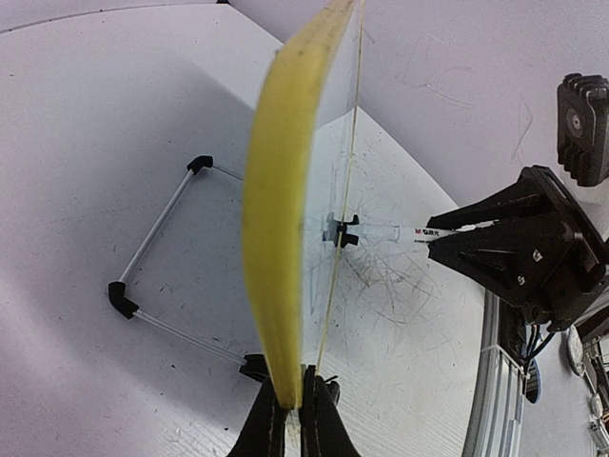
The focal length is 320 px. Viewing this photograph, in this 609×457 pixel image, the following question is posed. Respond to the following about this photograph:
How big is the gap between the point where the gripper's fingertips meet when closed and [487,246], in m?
0.129

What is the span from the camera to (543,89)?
0.410 meters

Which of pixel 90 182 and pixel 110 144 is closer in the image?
pixel 90 182

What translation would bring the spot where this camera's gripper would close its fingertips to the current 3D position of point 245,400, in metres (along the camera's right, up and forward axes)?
(-0.035, -0.067, 0.099)

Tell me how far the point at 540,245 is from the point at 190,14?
1.874 feet

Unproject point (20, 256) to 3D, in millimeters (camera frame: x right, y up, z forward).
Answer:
(-181, -22, 159)

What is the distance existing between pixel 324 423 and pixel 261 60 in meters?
0.508

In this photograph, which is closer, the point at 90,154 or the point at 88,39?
the point at 90,154

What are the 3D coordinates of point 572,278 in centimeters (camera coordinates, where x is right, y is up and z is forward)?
(15.9, -3.2, 13.8)

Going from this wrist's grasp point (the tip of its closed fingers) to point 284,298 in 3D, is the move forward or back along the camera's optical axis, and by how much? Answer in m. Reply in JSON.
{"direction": "back", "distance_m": 0.049}

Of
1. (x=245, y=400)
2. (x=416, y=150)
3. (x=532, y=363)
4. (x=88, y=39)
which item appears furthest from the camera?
(x=416, y=150)

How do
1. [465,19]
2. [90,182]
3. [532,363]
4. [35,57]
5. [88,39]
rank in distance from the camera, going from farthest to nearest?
[465,19], [532,363], [88,39], [35,57], [90,182]

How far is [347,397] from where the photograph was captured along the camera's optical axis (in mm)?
232

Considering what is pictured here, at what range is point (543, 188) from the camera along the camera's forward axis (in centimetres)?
15.7

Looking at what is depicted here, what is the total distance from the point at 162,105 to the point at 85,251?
18.1 centimetres

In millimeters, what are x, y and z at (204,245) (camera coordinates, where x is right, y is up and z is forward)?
(-71, -17, 244)

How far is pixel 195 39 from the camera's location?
1.343ft

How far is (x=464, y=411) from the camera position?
28.5 centimetres

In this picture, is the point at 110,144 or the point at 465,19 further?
the point at 465,19

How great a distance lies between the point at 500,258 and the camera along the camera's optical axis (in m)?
0.170

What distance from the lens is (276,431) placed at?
6.5cm

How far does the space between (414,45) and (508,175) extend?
295 millimetres

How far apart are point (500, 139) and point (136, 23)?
62.2 centimetres

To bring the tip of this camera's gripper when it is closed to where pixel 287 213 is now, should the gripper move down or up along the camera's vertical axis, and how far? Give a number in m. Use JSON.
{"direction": "up", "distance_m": 0.053}

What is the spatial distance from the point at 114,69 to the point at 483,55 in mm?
552

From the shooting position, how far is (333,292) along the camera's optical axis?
0.287 metres

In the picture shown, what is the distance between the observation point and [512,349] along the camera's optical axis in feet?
1.204
